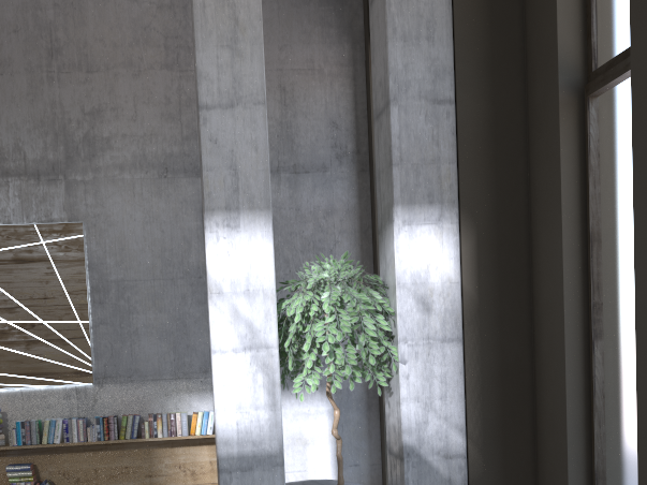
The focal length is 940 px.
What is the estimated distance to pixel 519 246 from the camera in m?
5.94

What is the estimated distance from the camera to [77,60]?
9091mm

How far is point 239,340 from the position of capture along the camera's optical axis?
18.6 feet

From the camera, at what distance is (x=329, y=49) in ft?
30.9

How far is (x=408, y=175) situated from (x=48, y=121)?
4.42 metres

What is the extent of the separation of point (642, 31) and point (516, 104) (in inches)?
58.8

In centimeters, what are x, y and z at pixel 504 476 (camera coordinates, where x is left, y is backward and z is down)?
(-114, -578, 146)

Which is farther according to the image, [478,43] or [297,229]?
[297,229]

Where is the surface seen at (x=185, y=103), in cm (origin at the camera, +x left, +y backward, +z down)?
(130, -919, -128)

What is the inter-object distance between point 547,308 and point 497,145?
3.47ft

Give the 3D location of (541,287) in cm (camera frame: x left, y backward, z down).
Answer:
(-131, -576, 27)

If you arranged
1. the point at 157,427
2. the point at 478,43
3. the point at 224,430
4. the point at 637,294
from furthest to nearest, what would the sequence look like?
the point at 157,427
the point at 478,43
the point at 224,430
the point at 637,294

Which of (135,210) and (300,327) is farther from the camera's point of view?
(135,210)

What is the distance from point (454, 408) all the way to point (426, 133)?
1.68m

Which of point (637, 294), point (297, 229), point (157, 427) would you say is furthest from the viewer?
point (297, 229)

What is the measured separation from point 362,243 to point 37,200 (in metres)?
3.09

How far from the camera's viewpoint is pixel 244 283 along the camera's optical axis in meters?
5.69

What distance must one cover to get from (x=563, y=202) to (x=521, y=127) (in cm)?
73

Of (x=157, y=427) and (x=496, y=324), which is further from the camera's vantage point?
(x=157, y=427)

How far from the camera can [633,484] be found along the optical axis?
4.95 meters

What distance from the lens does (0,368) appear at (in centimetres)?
863

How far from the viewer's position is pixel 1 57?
900 cm

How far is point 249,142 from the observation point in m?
5.78
